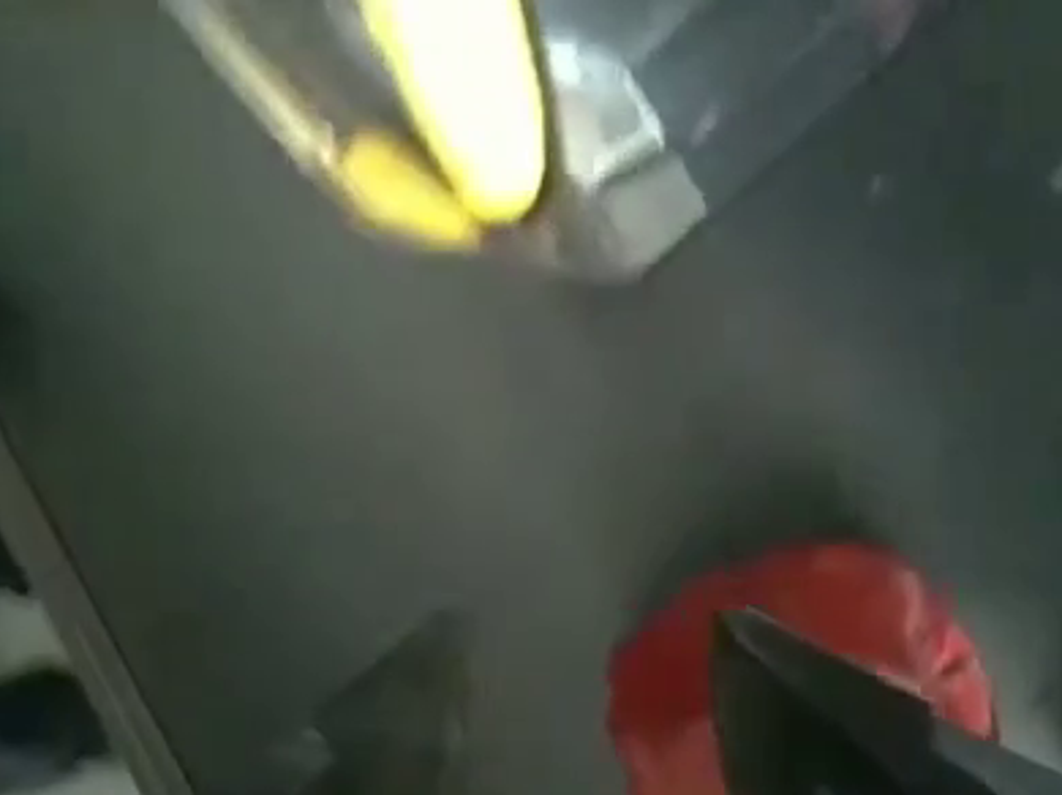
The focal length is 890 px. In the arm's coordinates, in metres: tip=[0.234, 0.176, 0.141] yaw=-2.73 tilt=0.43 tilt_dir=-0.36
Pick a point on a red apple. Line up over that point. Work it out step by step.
Red apple: at (826, 605)
Going straight down, the gripper lands at: (734, 528)
Error right in the picture ≈ 0.026 m
Error up in the picture ≈ -0.009 m
Picture right, in the arm's axes = (cos(yaw), sin(yaw)) = (cos(-2.73), sin(-2.73)) = (-0.916, -0.400)
Picture up, in the arm's axes = (-sin(yaw), cos(yaw)) = (0.400, -0.916)
Move = error right × picture right + error up × picture up = 0.026 × (-0.916, -0.400) + (-0.009) × (0.400, -0.916) = (-0.027, -0.002) m
Target = tip + move = (0.234, 0.176) + (-0.027, -0.002) = (0.207, 0.174) m
Length of the move = √((-0.027)² + (-0.002)²) = 0.027 m
Lined up already (within 0.02 m)? 0.027 ≥ 0.02, so no
